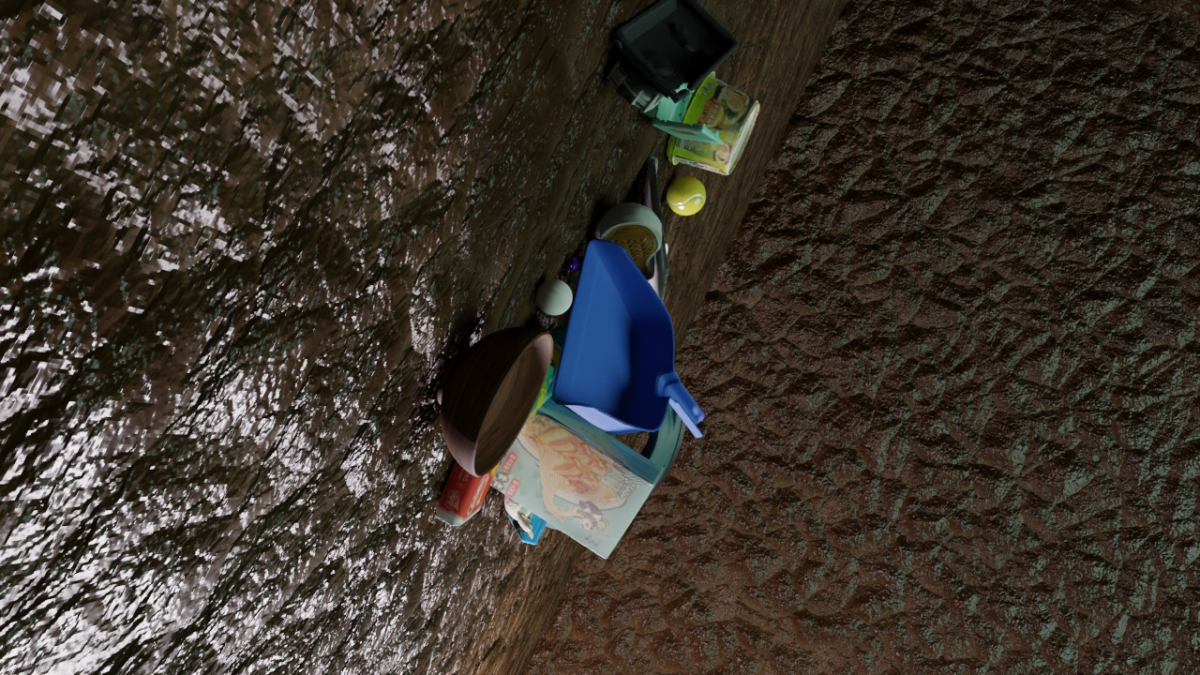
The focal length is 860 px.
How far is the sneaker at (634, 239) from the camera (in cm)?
113.4
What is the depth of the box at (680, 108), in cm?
109.8
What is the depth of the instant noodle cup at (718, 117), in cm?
128.9
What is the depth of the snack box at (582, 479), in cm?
104.1
